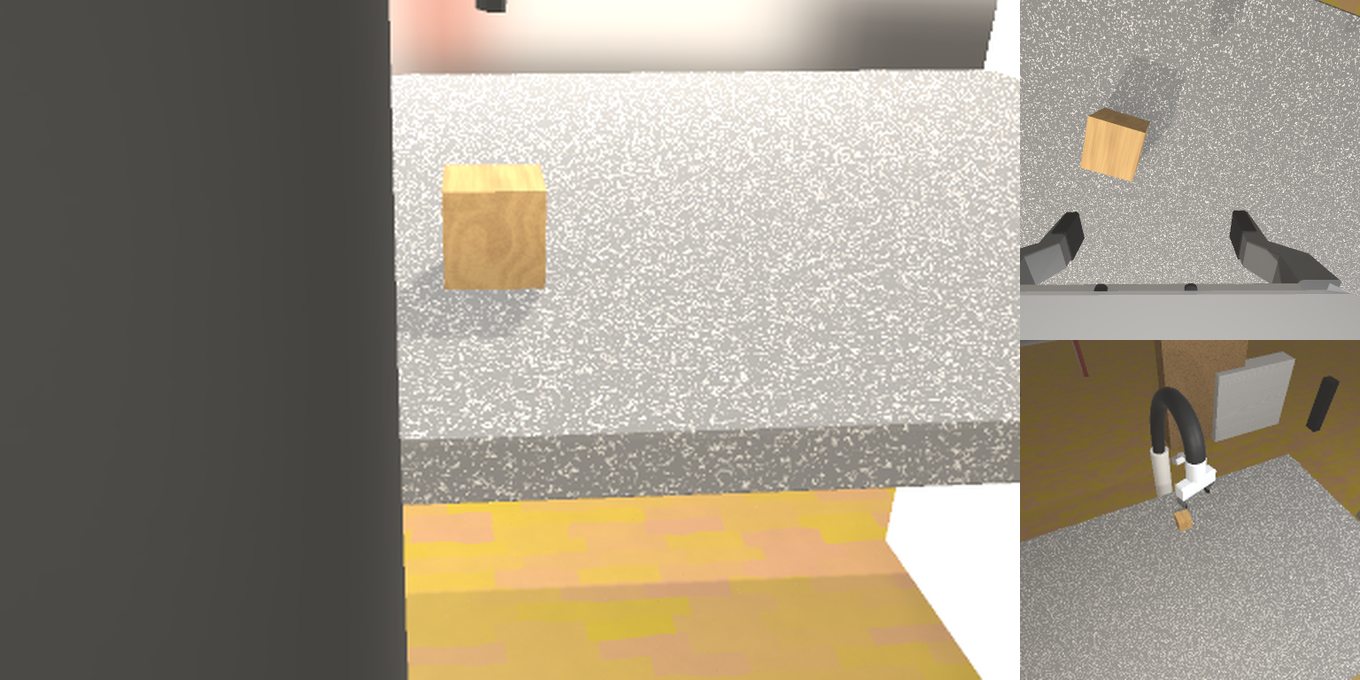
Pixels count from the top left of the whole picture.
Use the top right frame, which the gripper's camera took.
### What offset, measured in the gripper's frame, separates the fingertips from the cube?
Roughly 1.8 inches to the left, 1.2 inches up and 3.2 inches forward.

